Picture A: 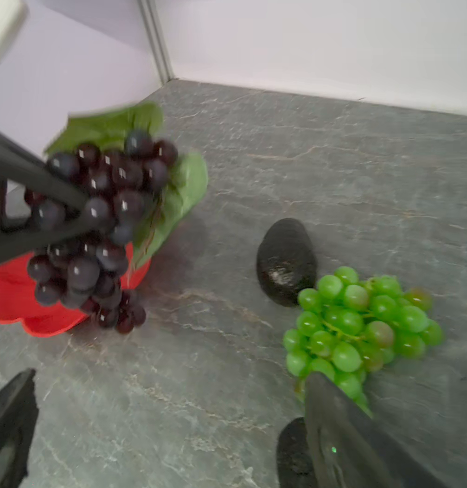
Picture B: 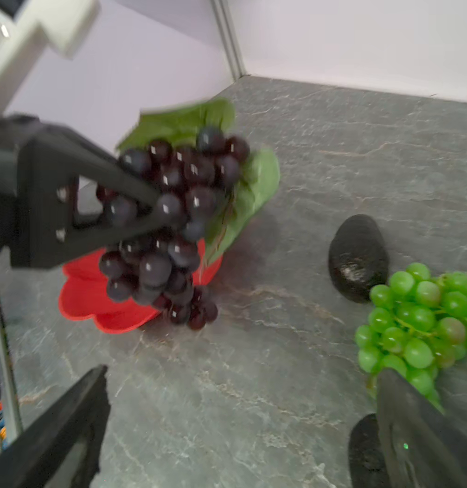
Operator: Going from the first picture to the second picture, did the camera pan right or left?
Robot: left
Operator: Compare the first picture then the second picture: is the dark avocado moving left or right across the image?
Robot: right
